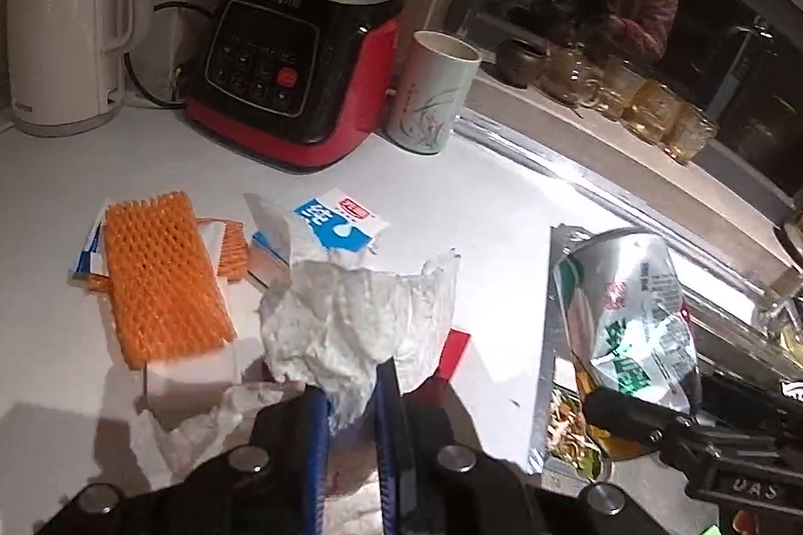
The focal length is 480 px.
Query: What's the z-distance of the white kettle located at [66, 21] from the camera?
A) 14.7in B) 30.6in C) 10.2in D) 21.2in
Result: A) 14.7in
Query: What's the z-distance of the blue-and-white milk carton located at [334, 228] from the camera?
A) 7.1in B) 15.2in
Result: B) 15.2in
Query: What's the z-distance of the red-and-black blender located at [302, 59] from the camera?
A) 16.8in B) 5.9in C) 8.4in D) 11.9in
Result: A) 16.8in
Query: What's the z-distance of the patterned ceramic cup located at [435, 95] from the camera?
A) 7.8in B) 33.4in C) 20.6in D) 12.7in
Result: C) 20.6in
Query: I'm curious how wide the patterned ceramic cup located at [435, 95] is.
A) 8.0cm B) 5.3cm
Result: A) 8.0cm
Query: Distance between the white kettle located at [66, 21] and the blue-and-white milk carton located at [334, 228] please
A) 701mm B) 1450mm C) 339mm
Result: C) 339mm
